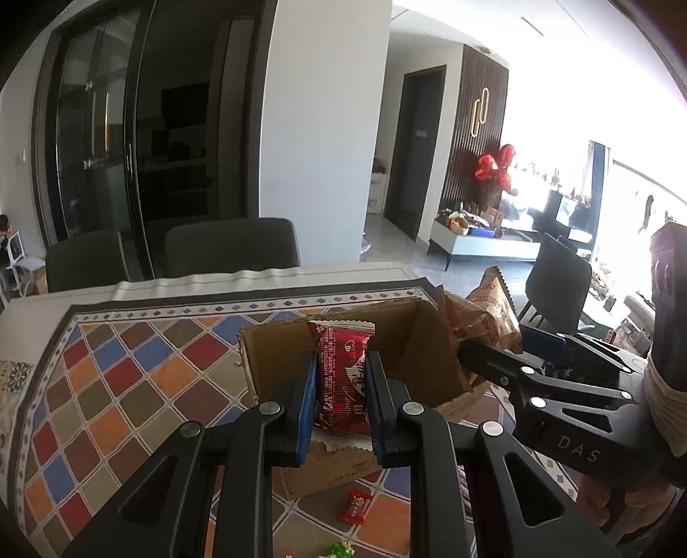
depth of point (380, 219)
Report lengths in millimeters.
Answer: It's roughly 3467 millimeters from the lens.
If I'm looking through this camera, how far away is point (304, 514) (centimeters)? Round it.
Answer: 22 centimeters, roughly.
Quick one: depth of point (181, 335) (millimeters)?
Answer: Depth: 425 millimeters.
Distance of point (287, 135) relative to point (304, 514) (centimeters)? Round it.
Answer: Approximately 135 centimeters.
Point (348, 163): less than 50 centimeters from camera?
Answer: no
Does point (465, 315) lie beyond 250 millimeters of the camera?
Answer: no
